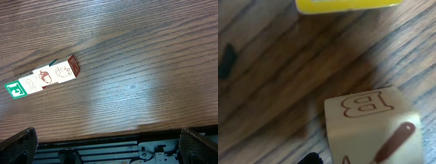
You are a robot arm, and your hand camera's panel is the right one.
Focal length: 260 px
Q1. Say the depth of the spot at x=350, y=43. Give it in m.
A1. 0.102 m

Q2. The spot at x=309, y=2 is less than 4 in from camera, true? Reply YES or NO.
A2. YES

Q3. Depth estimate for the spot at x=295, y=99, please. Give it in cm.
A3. 10.8 cm

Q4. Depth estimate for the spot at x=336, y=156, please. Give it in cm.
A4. 8.2 cm

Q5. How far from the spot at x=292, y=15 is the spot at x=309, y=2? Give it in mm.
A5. 31 mm

